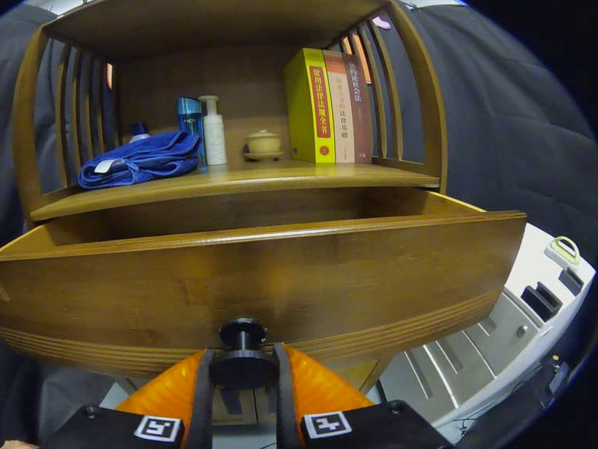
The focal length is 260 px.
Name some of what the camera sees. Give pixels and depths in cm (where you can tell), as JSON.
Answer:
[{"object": "wooden countertop", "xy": [237, 182], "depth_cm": 25.6}, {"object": "small lidded cup", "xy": [263, 145], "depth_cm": 51.3}, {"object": "wooden drawer", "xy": [237, 286]}, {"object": "round dark knob", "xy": [241, 357]}, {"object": "white pump bottle", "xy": [212, 132], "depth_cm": 50.9}, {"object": "folded blue towel", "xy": [143, 160], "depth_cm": 29.9}]

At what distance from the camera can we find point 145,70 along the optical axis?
451 mm

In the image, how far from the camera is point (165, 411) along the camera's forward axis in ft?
0.200

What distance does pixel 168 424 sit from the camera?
0.157 feet

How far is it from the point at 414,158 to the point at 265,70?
718 millimetres

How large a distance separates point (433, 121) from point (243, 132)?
0.429m

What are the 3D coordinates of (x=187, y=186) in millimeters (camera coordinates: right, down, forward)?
(-112, -47, 245)

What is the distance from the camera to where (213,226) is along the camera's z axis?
38.3 cm

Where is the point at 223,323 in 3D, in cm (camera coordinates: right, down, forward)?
(-4.2, 6.6, 13.4)

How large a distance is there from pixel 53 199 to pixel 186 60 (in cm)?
50.0

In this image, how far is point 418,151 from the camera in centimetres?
97.3

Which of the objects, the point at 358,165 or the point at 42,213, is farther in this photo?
the point at 358,165

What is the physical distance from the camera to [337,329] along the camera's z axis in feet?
0.515

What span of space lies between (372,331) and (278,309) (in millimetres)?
77

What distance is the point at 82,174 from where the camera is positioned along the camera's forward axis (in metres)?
0.289

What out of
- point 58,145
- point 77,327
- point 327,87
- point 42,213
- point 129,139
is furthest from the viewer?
point 129,139

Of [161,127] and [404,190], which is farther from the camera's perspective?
[161,127]

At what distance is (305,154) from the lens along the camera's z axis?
0.508m
